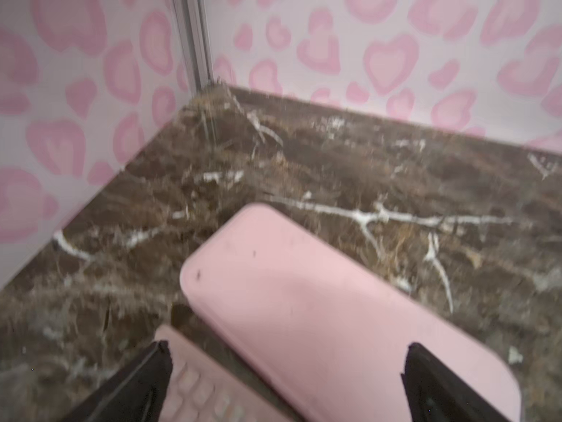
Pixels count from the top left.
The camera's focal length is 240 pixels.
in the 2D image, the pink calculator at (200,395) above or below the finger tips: below
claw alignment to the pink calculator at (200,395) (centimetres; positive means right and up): [-5, -5]
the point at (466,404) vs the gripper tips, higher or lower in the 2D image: lower
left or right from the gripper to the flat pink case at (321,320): right
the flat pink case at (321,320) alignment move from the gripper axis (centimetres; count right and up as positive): [2, -3]
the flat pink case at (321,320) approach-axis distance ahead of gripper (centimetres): 4
